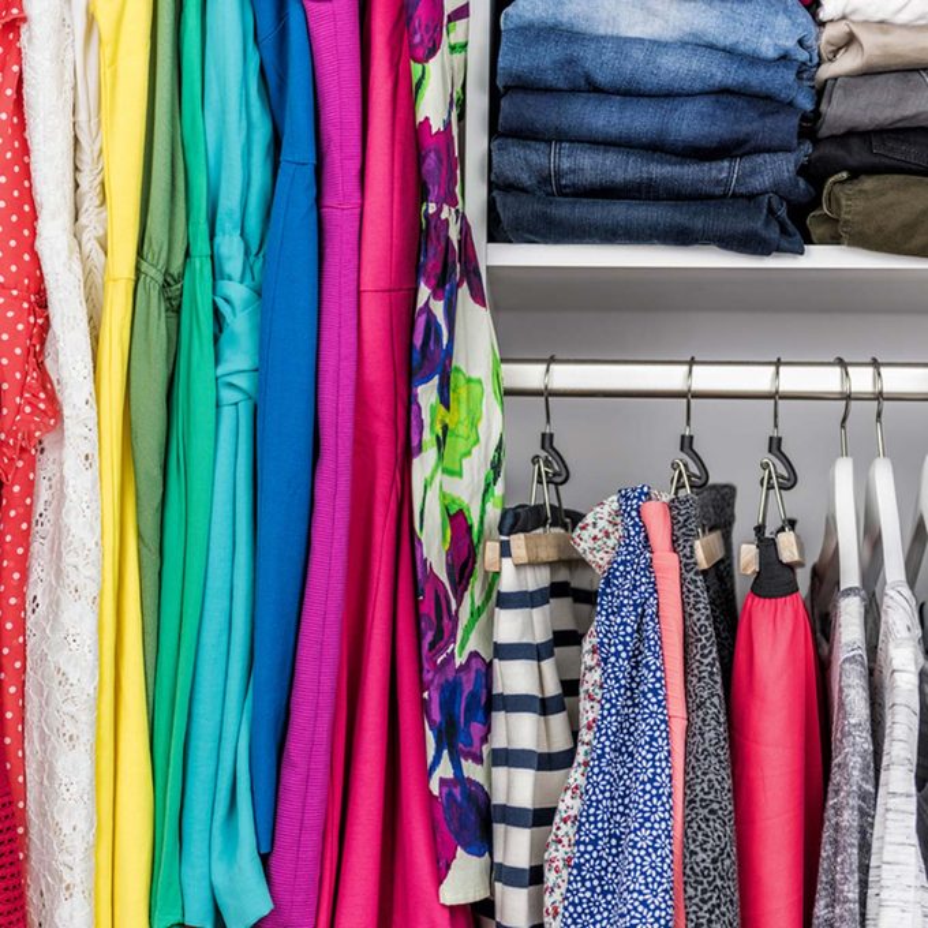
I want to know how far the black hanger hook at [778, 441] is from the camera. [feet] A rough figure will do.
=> I'd estimate 5 feet.
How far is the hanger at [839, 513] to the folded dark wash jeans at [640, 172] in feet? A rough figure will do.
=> I get 1 foot.
